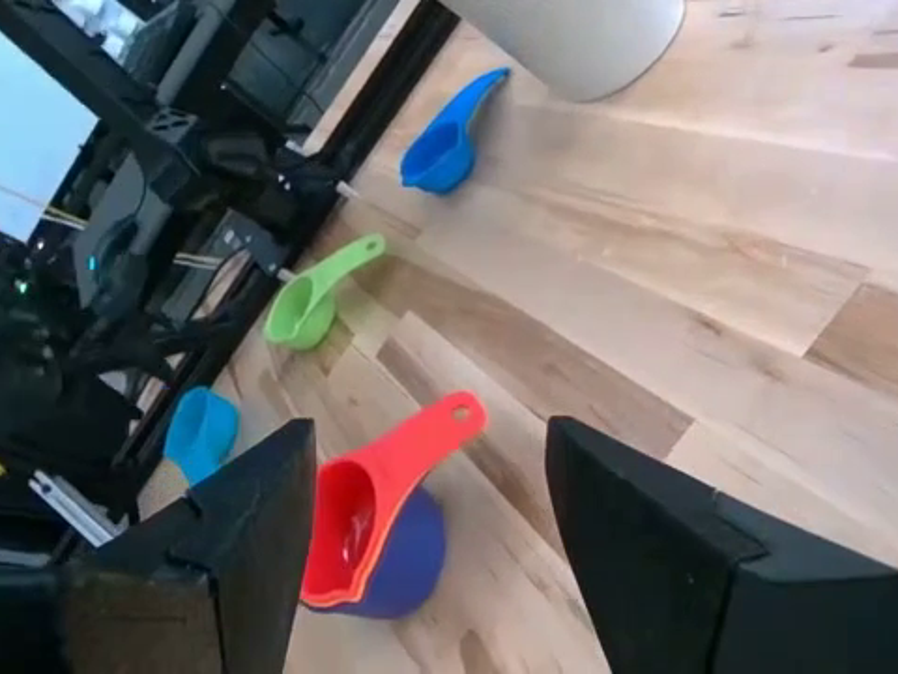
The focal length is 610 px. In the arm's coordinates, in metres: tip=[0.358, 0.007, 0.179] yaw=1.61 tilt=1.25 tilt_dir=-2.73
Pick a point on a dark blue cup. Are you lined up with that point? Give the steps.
Dark blue cup: at (397, 551)
Going straight down, the gripper lands at: (816, 643)
Gap right in the image ≈ -0.153 m
Gap up in the image ≈ 0.063 m
Image right, in the arm's axes = (cos(yaw), sin(yaw)) = (cos(1.61), sin(1.61)) = (-0.039, 0.999)
Image up, in the arm's axes = (-sin(yaw), cos(yaw)) = (-0.999, -0.039)
Move = gap right × image right + gap up × image up = -0.153 × (-0.039, 0.999) + 0.063 × (-0.999, -0.039) = (-0.057, -0.155) m
Target = tip + move = (0.358, 0.007) + (-0.057, -0.155) = (0.301, -0.148) m
Length of the move = √((-0.057)² + (-0.155)²) = 0.165 m
Lined up (within 0.02 m)? 0.165 ≥ 0.02, so no
